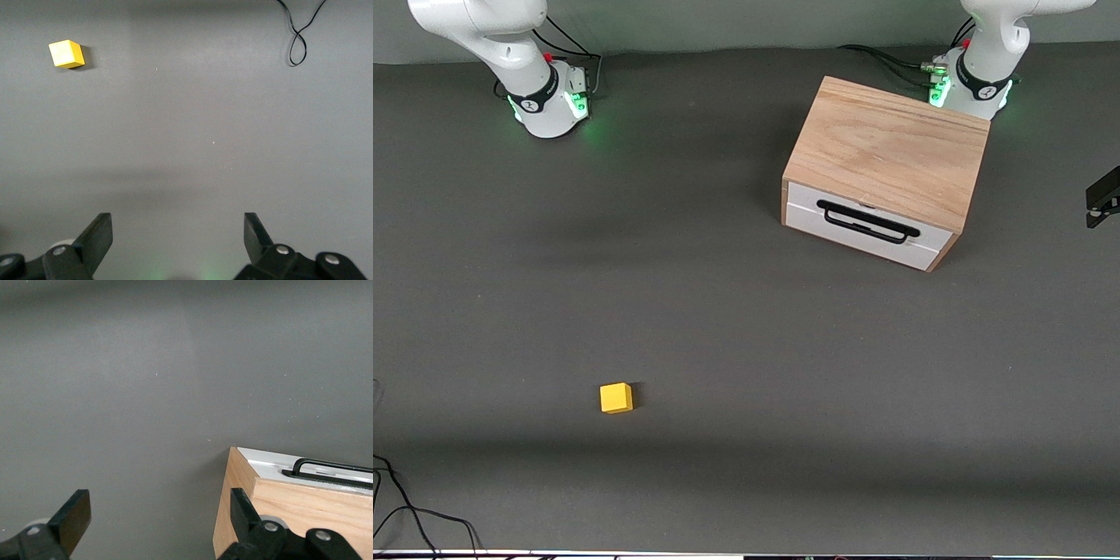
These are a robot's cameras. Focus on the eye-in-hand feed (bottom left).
Input: Measured only along the gripper's pointing direction, how far away from the fingertips is the handle @ 333,470?
Output: 0.266 metres.
Input: From the jaws, how far left or right is the handle @ 333,470?
Output: Right 0.297 metres.
